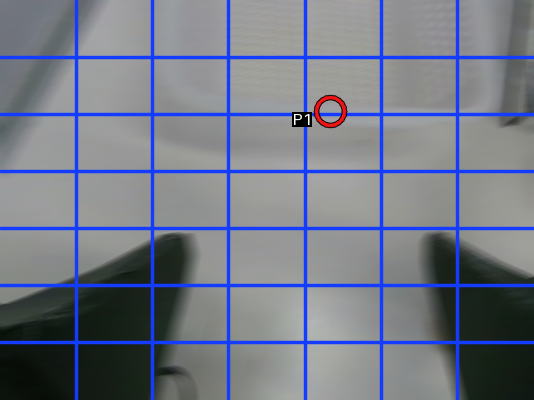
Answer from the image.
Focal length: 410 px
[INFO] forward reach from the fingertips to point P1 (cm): 15.4
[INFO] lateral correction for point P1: right
